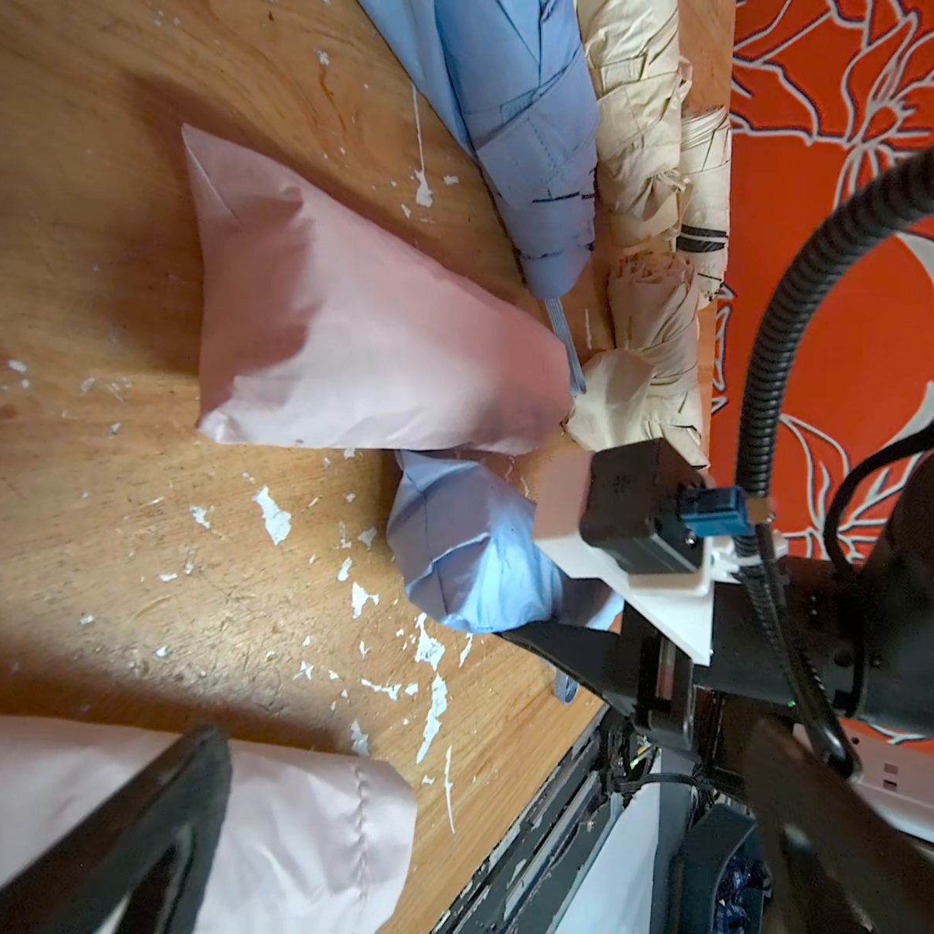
Estimate the gripper-frame move that brings the fingertips to the sleeved blue umbrella at (489,56). Report lengths in meters. 0.002 meters right / 0.125 meters up / 0.186 meters forward
